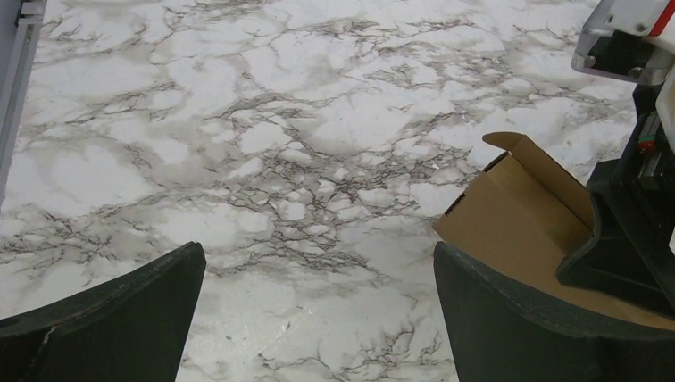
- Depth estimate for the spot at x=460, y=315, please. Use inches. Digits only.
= 4.6
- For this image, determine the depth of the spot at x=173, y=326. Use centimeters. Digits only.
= 11.9
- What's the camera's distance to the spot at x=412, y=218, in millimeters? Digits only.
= 421
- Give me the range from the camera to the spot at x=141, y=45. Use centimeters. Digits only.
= 48.8
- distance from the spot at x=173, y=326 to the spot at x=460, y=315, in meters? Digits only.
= 0.089
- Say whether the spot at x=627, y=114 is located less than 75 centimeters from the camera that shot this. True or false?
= True.
